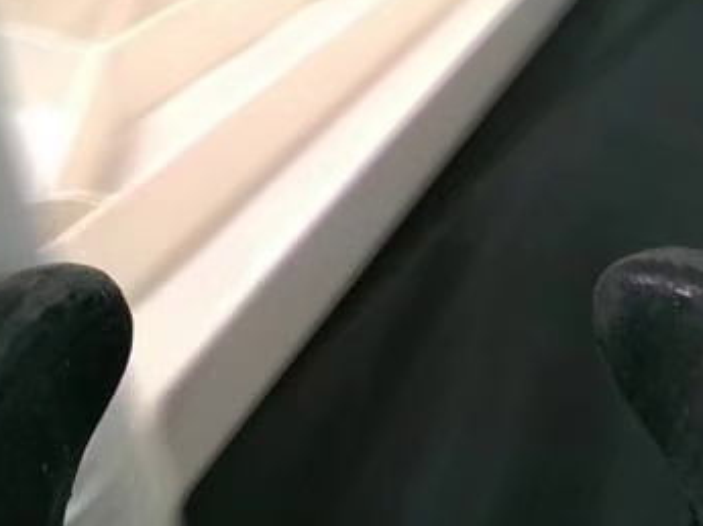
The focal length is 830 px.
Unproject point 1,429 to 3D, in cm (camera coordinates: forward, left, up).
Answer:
(6.6, 2.8, -1.3)

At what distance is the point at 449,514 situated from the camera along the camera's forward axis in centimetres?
16.5

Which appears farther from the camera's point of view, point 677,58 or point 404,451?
point 677,58

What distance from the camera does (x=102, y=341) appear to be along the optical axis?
3.42 inches

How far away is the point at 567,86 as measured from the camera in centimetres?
31.1

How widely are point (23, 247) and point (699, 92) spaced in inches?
10.92

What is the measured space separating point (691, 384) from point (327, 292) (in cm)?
13.2

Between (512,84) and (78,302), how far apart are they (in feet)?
0.84

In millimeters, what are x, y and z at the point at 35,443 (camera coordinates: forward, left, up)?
(71, 28, -16)

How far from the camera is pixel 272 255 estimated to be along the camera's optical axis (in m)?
0.19

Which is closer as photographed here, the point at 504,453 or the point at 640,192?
the point at 504,453

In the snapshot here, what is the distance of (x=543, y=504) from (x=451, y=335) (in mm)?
49

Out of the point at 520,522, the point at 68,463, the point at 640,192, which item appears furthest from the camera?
the point at 640,192

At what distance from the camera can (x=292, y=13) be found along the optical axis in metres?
0.35

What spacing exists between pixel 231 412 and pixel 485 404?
5.6 cm

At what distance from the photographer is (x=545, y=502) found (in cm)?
16.8

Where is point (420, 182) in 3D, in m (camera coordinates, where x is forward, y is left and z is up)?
(0.247, -0.020, 0.024)

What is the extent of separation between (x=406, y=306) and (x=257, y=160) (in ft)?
0.18

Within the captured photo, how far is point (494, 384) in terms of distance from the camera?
0.631ft

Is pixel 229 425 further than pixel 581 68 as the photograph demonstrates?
No

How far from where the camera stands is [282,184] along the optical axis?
0.729 ft

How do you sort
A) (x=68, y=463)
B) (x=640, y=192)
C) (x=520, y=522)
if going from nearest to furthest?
(x=68, y=463) → (x=520, y=522) → (x=640, y=192)

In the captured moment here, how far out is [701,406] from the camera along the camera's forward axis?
81 millimetres
